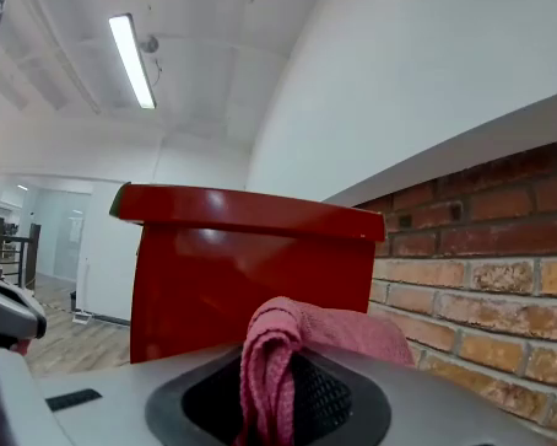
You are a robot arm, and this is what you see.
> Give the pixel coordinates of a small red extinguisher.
I can't tell, because I don't see any small red extinguisher.
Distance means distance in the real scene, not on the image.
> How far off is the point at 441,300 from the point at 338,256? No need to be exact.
31 centimeters
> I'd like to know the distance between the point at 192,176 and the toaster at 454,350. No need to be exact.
I'd need a view that shows the toaster, and this one doesn't.
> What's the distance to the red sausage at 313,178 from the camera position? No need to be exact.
No red sausage in view, so I can't say.
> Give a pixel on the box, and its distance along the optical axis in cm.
242,281, 11 centimeters
